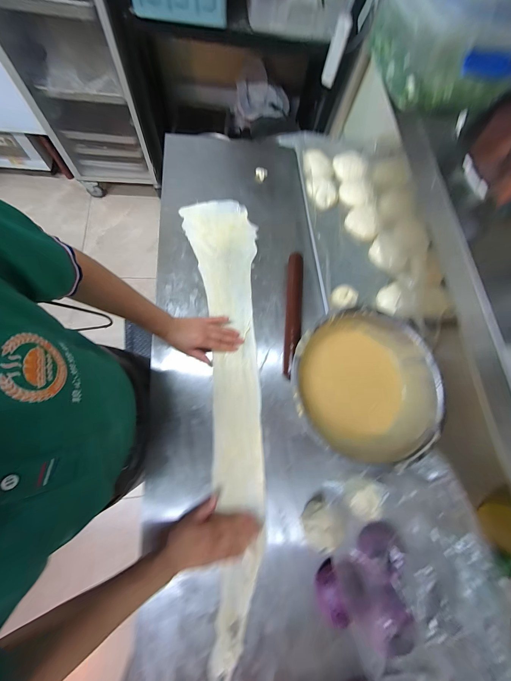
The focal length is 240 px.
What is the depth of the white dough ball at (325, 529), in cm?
44.9
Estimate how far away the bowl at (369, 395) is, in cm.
51.7
